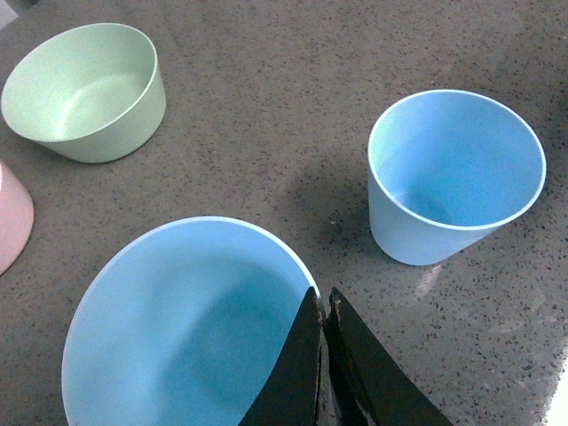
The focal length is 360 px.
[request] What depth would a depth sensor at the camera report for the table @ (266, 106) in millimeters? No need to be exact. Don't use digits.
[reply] Two hundred eighty-eight millimetres
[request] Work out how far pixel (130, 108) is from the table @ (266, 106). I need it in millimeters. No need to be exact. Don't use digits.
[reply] One hundred five millimetres
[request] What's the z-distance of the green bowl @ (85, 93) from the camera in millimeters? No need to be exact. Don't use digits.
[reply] Three hundred eight millimetres
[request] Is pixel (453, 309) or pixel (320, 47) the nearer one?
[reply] Pixel (453, 309)
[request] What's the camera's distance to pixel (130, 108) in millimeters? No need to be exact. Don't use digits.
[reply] Two hundred thirty-five millimetres
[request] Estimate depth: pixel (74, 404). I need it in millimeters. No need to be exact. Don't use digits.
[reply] Ninety-six millimetres
